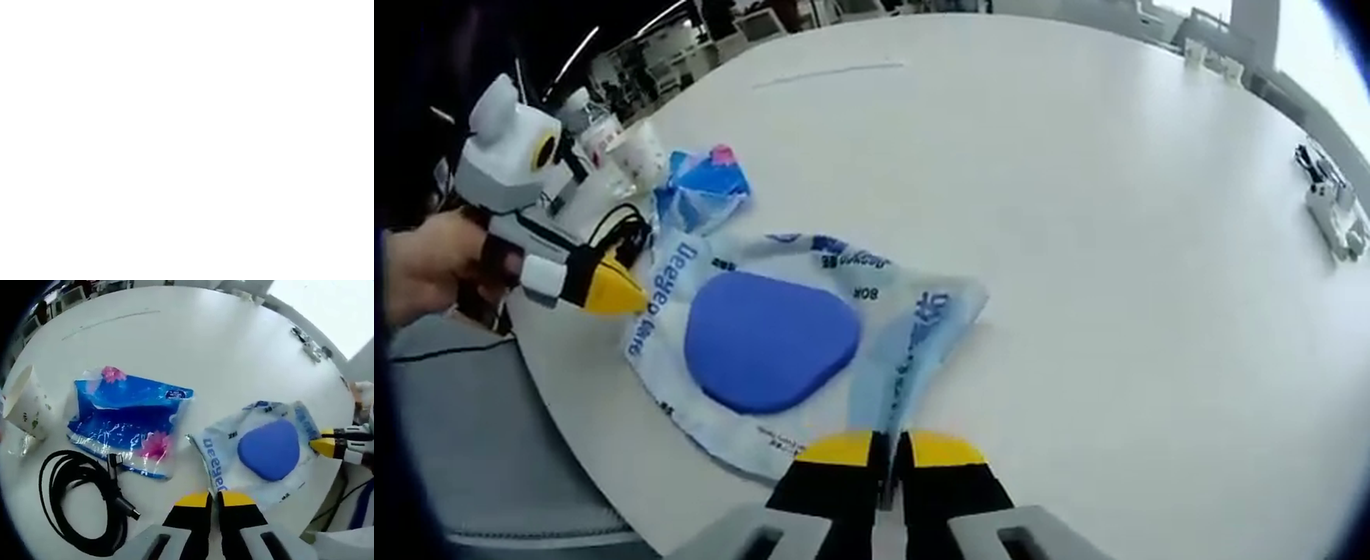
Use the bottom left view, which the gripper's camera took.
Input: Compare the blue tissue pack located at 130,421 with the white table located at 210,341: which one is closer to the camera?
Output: The blue tissue pack
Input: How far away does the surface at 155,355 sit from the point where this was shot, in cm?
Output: 20.5 centimetres
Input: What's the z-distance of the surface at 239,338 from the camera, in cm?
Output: 29.1 centimetres
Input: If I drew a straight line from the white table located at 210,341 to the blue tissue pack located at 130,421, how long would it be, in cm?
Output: 22.3 centimetres
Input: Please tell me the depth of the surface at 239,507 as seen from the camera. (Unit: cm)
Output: 7.5 centimetres
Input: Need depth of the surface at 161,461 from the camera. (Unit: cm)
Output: 13.1 centimetres
